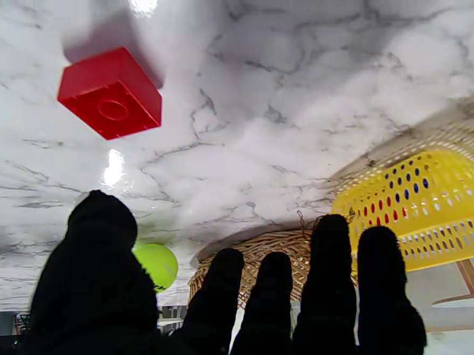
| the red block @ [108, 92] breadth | 39 mm |
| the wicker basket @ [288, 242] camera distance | 363 mm |
